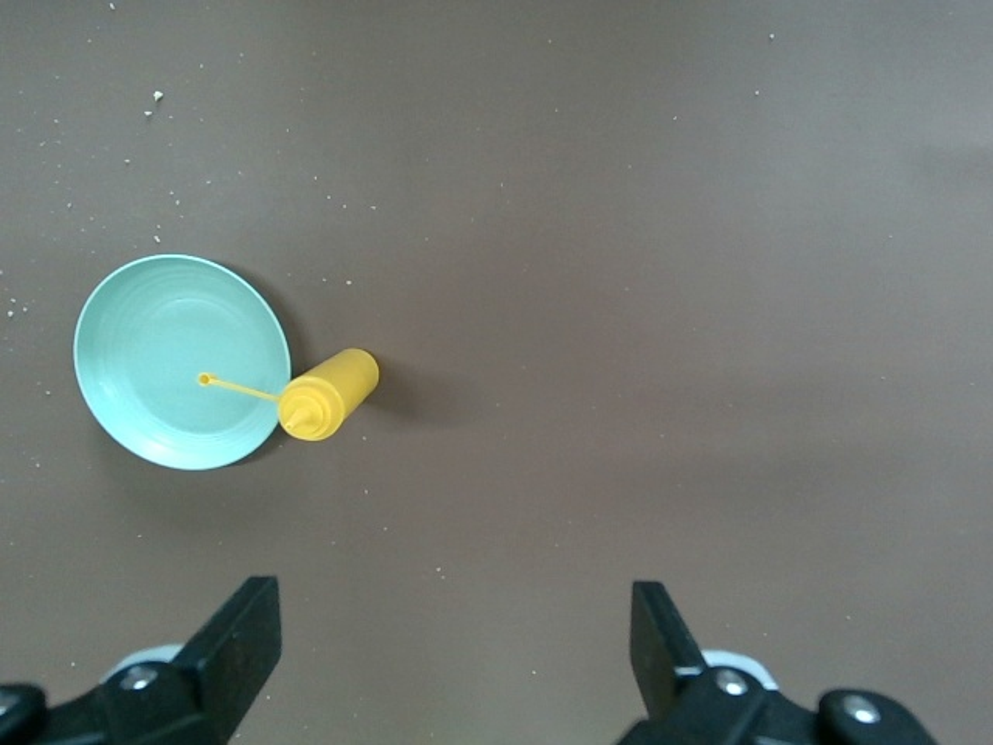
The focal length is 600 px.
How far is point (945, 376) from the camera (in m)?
0.558
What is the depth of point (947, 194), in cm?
52.8
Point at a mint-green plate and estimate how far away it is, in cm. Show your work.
Location: (171, 318)
Endpoints: (152, 460), (209, 261)
Apparent span = sqrt((209 - 152)^2 + (460 - 261)^2) = 207 px
Physical span: about 19.6 cm
Depth = focal length * physical span / apparent span = 600 * 19.6 / 207 = 56.8 cm
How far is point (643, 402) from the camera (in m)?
0.566
